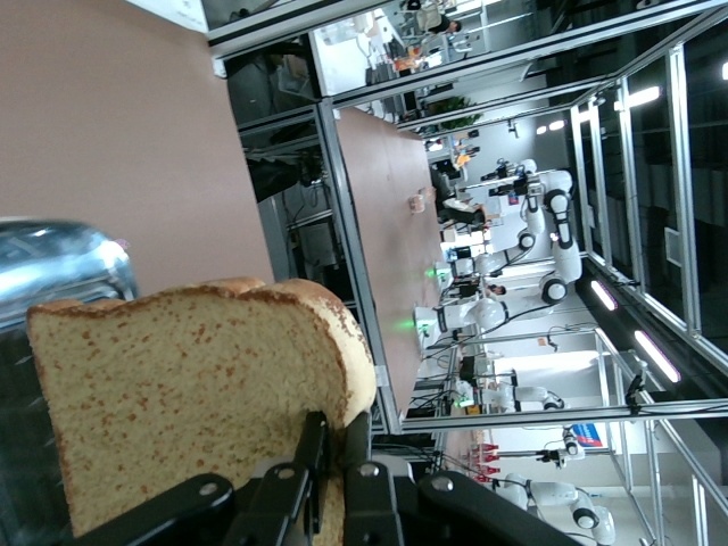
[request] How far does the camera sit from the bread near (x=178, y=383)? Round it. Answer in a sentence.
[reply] From the viewpoint of this photo, the bread near (x=178, y=383) is 0.17 m away.
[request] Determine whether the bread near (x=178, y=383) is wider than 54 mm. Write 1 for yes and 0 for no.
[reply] 1
